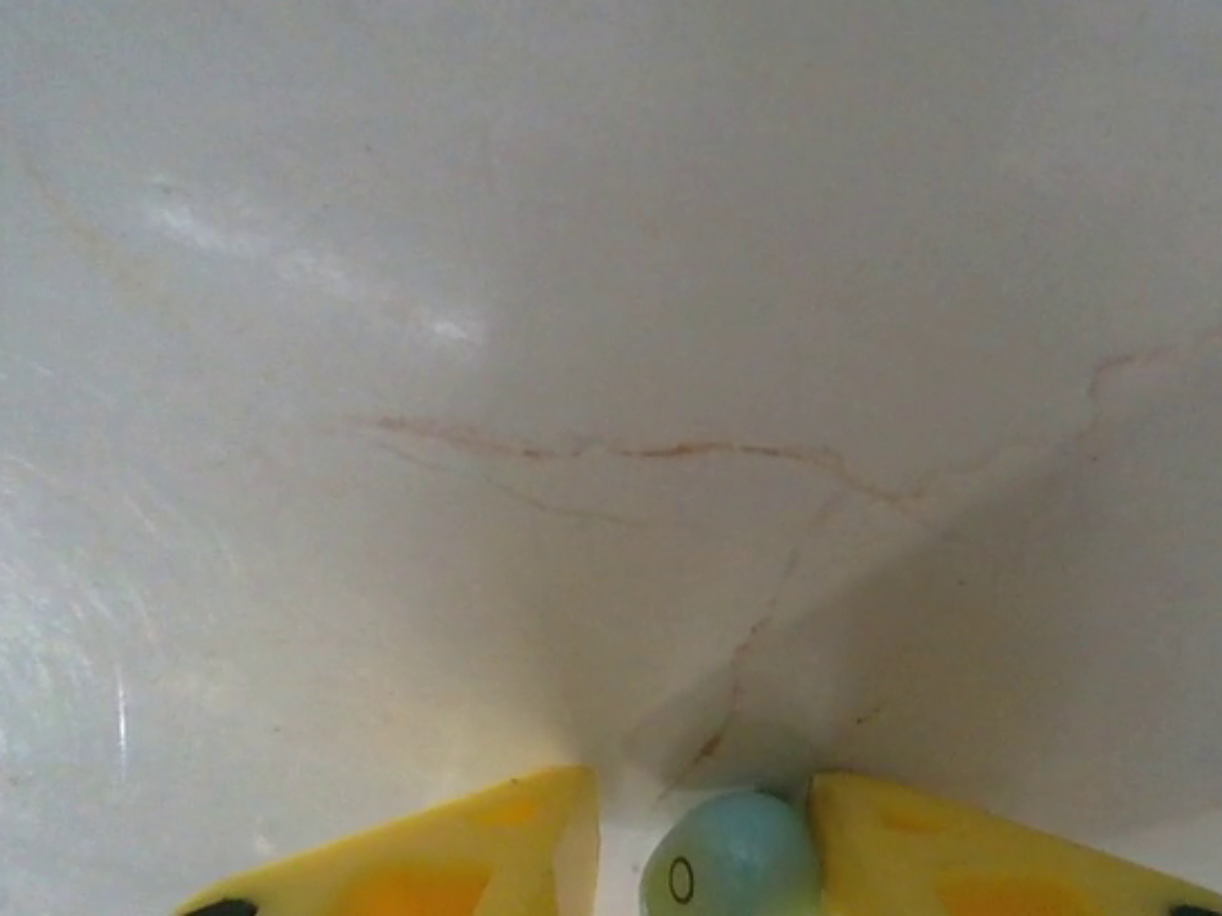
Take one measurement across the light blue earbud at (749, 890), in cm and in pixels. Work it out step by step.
True size ≈ 1.7 cm
Edge pixels: (644, 870), (818, 904)
Size in pixels = √((818 − 644)² + (904 − 870)²) = 177 px
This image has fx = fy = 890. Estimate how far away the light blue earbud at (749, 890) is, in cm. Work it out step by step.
Distance from the camera = focal length × true size / size in pixels = 890 × 1.7 / 177 = 8.5 cm
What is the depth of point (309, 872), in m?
0.067
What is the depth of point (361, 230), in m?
0.061
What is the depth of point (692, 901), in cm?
8.1
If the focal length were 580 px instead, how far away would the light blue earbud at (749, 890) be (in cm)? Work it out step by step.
Distance from the camera = focal length × true size / size in pixels = 580 × 1.7 / 177 = 5.6 cm
